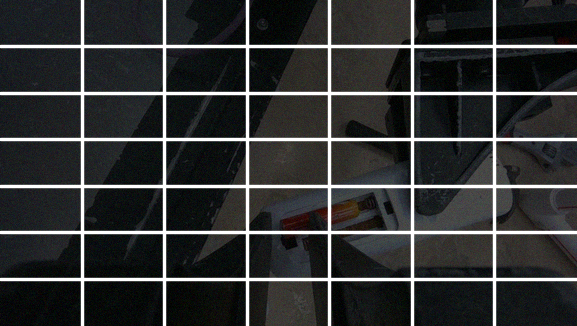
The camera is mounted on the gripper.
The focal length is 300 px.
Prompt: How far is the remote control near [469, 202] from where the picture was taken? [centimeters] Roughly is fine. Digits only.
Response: 15

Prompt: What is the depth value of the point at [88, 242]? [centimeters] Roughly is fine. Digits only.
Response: 27

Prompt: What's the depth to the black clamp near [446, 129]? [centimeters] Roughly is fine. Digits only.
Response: 15

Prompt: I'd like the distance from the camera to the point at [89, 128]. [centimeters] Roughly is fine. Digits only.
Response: 28

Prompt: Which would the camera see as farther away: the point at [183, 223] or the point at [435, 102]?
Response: point at [183, 223]

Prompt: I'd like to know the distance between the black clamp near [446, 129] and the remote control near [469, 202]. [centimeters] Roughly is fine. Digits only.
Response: 4

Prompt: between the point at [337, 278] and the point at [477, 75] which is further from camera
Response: point at [477, 75]

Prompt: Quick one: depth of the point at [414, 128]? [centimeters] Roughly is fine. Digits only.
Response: 15

